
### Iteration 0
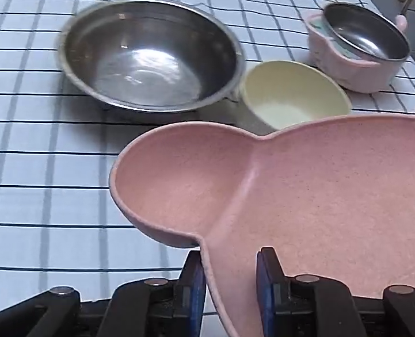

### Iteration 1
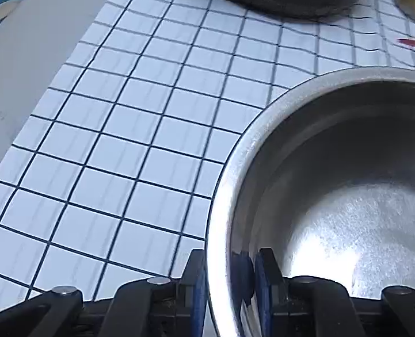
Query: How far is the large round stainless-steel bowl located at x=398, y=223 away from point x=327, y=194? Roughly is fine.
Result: ~0.04 m
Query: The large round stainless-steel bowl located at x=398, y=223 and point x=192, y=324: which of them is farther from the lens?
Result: The large round stainless-steel bowl located at x=398, y=223
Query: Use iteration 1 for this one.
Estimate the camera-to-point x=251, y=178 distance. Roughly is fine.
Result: ~0.16 m
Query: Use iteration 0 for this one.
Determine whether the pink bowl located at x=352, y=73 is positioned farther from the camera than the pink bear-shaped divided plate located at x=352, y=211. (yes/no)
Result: Yes
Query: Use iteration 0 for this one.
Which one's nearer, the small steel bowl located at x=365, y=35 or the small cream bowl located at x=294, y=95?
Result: The small cream bowl
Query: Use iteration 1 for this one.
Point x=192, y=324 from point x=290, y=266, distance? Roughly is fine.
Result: ~0.09 m
